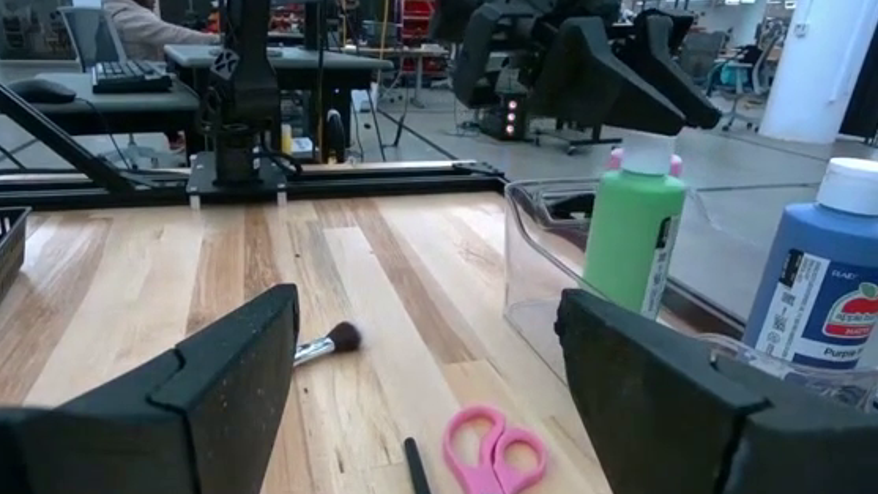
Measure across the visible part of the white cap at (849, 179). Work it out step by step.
True size ≈ 2.6 cm
Edges: (849, 158), (849, 212)
Size in the image = 212 − 158 = 54 px
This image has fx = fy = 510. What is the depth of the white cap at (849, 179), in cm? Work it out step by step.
Depth = focal length × true size / size in the image = 510 × 2.6 / 54 = 24.6 cm
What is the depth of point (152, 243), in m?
0.536
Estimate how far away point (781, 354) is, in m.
0.269
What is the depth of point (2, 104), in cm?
56.3
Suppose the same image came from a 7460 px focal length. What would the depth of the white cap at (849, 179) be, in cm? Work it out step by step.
Depth = focal length × true size / size in the image = 7460 × 2.6 / 54 = 359.2 cm
